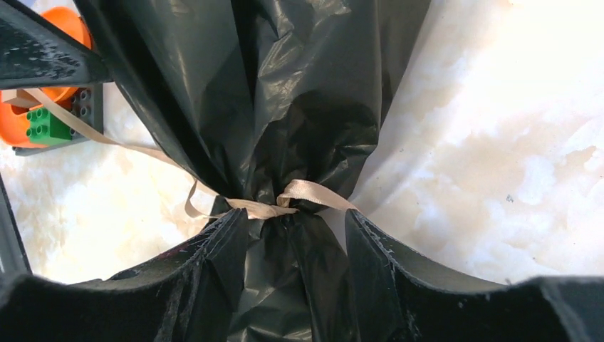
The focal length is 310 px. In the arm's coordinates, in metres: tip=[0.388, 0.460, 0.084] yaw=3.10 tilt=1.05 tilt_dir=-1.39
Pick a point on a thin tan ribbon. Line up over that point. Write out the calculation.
Thin tan ribbon: pixel (307, 190)
Where the gripper would land: (314, 215)
Gap right in the image ~ 0.005 m (as if seen from straight overhead; perspective puts the point's pixel left of the landing spot)
Gap up in the image ~ 0.012 m
Image right, in the arm's axes = (cos(yaw), sin(yaw)) = (cos(3.10), sin(3.10)) = (-0.999, 0.042)
Image up, in the arm's axes = (-sin(yaw), cos(yaw)) = (-0.042, -0.999)
Move = gap right * image right + gap up * image up = 0.005 * (-0.999, 0.042) + 0.012 * (-0.042, -0.999) = (-0.005, -0.012) m
Target = tip + move = (0.388, 0.460) + (-0.005, -0.012) = (0.383, 0.448) m
Length of the move = sqrt((-0.005)**2 + (-0.012)**2) = 0.013 m
Already lined up (within 0.02 m)? 0.013 < 0.02, so yes
